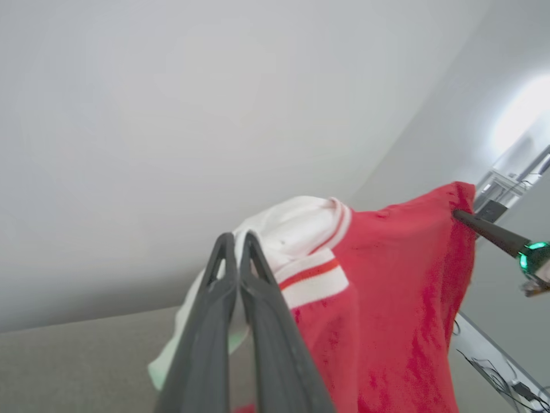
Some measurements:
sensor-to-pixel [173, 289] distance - 50 cm
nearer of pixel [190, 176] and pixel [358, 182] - pixel [190, 176]
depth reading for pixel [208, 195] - 42 cm
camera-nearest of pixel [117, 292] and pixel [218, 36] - pixel [218, 36]
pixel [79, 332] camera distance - 27 cm
